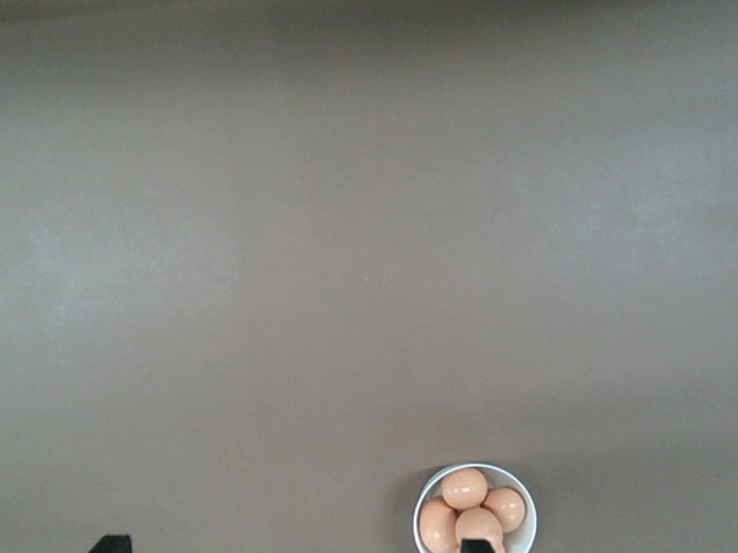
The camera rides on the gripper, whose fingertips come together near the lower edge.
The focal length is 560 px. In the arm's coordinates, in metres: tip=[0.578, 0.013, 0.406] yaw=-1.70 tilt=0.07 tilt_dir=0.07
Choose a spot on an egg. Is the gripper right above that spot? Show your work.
Egg: pixel (464, 488)
Spot straight below the gripper: (329, 389)
Gap right in the picture: about 0.127 m
Gap up in the picture: about -0.090 m
Picture right, in the arm's axes = (cos(yaw), sin(yaw)) = (cos(-1.70), sin(-1.70)) = (-0.129, -0.992)
Picture up, in the arm's axes = (-sin(yaw), cos(yaw)) = (0.992, -0.129)
Move = gap right * picture right + gap up * picture up = 0.127 * (-0.129, -0.992) + (-0.090) * (0.992, -0.129) = (-0.106, -0.114) m
Target = tip + move = (0.578, 0.013) + (-0.106, -0.114) = (0.472, -0.101) m
Length of the move = sqrt((-0.106)^2 + (-0.114)^2) = 0.156 m
Lined up (within 0.02 m)? 0.156 >= 0.02, so no
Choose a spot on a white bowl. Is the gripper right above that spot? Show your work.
White bowl: pixel (518, 540)
Spot straight below the gripper: (329, 389)
Gap right in the picture: about 0.181 m
Gap up in the picture: about -0.145 m
Picture right, in the arm's axes = (cos(yaw), sin(yaw)) = (cos(-1.70), sin(-1.70)) = (-0.129, -0.992)
Picture up, in the arm's axes = (-sin(yaw), cos(yaw)) = (0.992, -0.129)
Move = gap right * picture right + gap up * picture up = 0.181 * (-0.129, -0.992) + (-0.145) * (0.992, -0.129) = (-0.167, -0.161) m
Target = tip + move = (0.578, 0.013) + (-0.167, -0.161) = (0.411, -0.148) m
Length of the move = sqrt((-0.167)^2 + (-0.161)^2) = 0.232 m
Lined up (within 0.02 m)? 0.232 >= 0.02, so no
